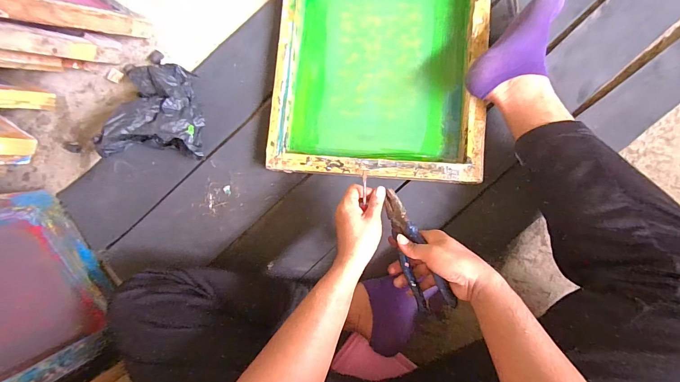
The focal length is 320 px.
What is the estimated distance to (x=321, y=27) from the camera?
0.685 metres

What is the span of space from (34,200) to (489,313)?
89.6 cm

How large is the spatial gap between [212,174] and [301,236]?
0.232 meters

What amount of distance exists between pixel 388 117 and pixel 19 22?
26.01 inches

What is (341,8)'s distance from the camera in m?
0.688

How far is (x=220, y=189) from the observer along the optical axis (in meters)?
0.668

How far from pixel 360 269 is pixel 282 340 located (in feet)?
0.471

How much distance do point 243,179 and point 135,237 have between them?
10.48 inches

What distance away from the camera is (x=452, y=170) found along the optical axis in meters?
0.592

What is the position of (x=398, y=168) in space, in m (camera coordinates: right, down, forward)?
(0.110, -0.042, 0.606)

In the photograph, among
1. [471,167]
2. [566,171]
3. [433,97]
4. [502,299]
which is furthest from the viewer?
[433,97]

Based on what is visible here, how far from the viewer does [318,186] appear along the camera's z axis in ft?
2.210

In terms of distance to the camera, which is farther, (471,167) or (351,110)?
(351,110)

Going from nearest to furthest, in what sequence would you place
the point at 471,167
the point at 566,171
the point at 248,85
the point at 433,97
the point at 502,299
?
the point at 502,299 < the point at 566,171 < the point at 471,167 < the point at 433,97 < the point at 248,85

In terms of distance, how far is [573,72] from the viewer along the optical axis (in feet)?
2.107

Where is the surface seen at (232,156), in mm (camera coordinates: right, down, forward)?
(-228, -74, 681)

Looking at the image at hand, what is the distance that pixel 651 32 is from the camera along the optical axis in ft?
2.042

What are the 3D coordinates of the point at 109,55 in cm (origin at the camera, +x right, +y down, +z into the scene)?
(-49.8, -29.1, 69.3)

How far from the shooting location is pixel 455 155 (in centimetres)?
62.5

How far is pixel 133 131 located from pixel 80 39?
0.236m

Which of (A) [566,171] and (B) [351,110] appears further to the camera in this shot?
(B) [351,110]

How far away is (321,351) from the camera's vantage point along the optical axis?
1.357ft
